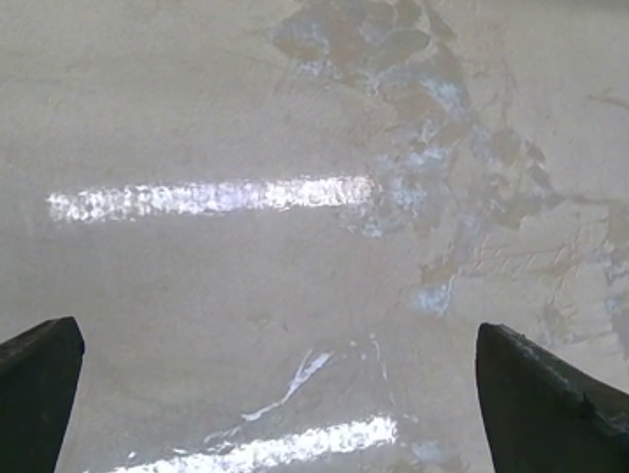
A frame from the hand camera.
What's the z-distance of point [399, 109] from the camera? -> about 327 mm
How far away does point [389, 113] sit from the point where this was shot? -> about 324 mm
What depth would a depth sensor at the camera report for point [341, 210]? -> about 310 mm
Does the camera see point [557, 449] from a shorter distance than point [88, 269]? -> yes
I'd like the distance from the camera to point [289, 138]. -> about 303 mm
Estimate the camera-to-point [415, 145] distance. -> about 328 mm
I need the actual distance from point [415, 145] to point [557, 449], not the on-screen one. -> about 240 mm
